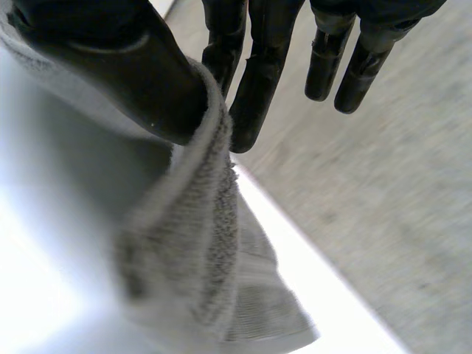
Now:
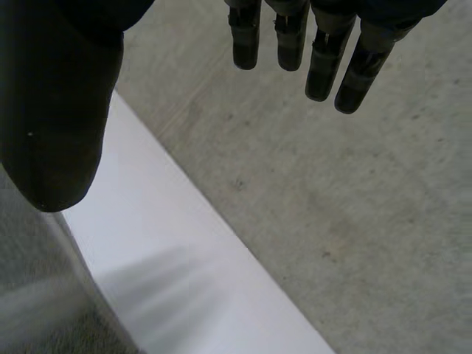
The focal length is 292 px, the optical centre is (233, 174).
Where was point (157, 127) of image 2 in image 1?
[250, 165]
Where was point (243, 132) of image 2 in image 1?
[331, 168]
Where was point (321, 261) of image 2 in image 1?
[417, 291]
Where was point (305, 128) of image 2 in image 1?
[393, 164]
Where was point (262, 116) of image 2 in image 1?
[350, 154]
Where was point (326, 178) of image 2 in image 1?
[418, 211]
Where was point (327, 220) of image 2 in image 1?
[421, 252]
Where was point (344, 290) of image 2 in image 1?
[445, 322]
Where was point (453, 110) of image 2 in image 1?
out of view
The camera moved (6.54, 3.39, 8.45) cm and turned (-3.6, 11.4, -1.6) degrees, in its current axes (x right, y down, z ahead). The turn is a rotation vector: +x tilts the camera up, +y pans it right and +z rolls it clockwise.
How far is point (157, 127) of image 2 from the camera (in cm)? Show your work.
Same point in image 1: (250, 165)
Lens distortion: small
With the camera's turn undone = (250, 165) rotated by (3.6, -11.4, 1.6) degrees = (192, 146)
Disparity in x = 192 − 157 = 35 px
Pixels from centre = 192 − 233 = -41 px
Depth = (focal length × move right − pixels from centre × move ahead) ÷ disparity = (292 × 6.54 − (-41) × 8.45) ÷ 35 = (1909.68 − (-346.45)) ÷ 35 = 2256.13 ÷ 35 = 64.5 cm
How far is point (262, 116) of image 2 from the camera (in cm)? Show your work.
Same point in image 1: (350, 154)
Lens distortion: small
With the camera's turn undone = (350, 154) rotated by (3.6, -11.4, 1.6) degrees = (288, 139)
Disparity in x = 288 − 262 = 26 px
Pixels from centre = 288 − 233 = 55 px
Depth = (focal length × move right − pixels from centre × move ahead) ÷ disparity = (292 × 6.54 − 55 × 8.45) ÷ 26 = (1909.68 − 464.75) ÷ 26 = 1444.93 ÷ 26 = 55.6 cm
